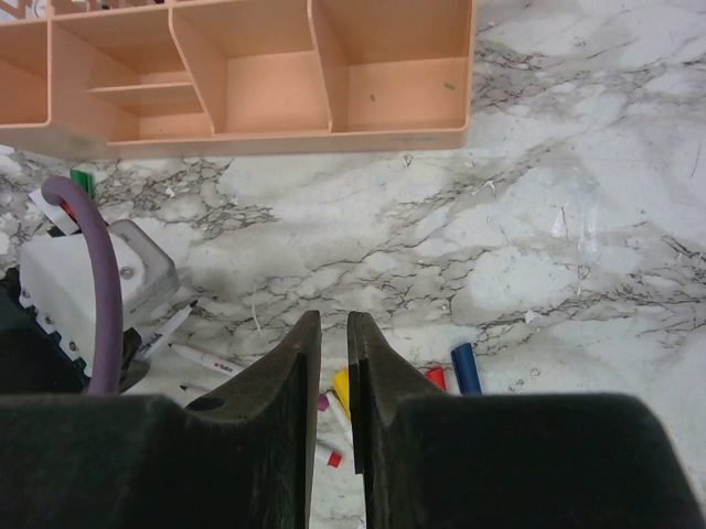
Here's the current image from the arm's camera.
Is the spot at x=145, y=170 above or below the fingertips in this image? The spot at x=145, y=170 appears above the fingertips in the image.
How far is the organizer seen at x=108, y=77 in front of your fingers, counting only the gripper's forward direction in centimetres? About 21 cm.
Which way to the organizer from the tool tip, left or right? Going by the photo, left.
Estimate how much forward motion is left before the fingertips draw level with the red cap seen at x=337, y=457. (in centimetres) 1 cm.
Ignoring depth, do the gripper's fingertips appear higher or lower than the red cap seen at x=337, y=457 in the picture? The gripper's fingertips are higher in the picture.
